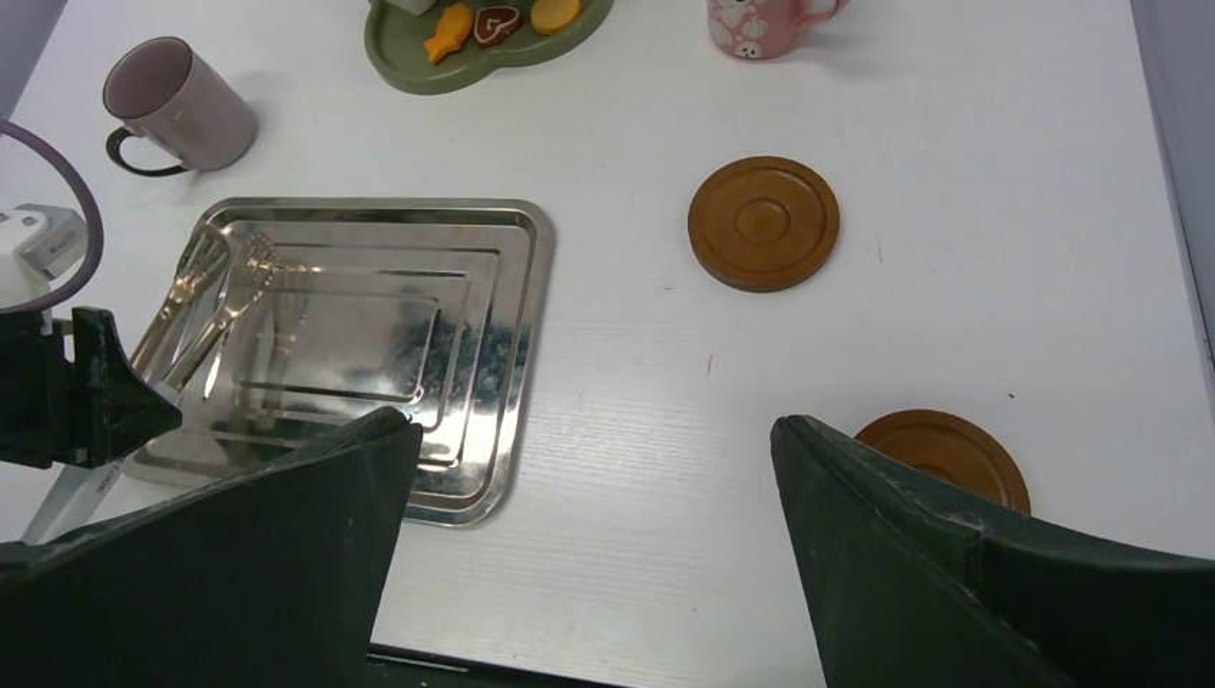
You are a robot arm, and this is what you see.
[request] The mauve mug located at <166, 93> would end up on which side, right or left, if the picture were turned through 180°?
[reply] Right
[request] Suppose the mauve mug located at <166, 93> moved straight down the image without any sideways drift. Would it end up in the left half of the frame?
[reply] Yes
